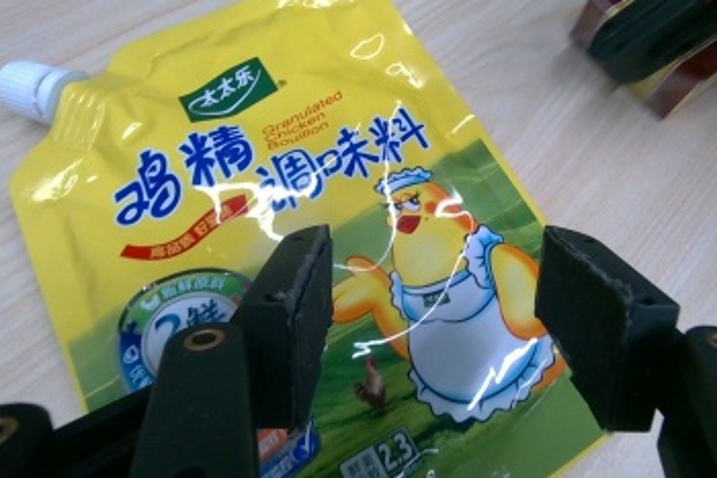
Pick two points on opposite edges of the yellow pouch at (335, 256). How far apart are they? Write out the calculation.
Physical span ≈ 15.3 cm
Opposite edges: (64, 349), (523, 192)
Span in pixels = sqrt((523 - 64)^2 + (349 - 192)^2) = 485 px
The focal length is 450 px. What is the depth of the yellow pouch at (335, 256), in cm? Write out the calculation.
Depth = focal length * physical span / span in pixels = 450 * 15.3 / 485 = 14.2 cm
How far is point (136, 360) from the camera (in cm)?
12.4
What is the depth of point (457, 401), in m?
0.119
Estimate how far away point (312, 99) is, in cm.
16.1
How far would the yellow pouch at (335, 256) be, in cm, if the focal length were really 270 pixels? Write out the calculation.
Depth = focal length * physical span / span in pixels = 270 * 15.3 / 485 = 8.5 cm
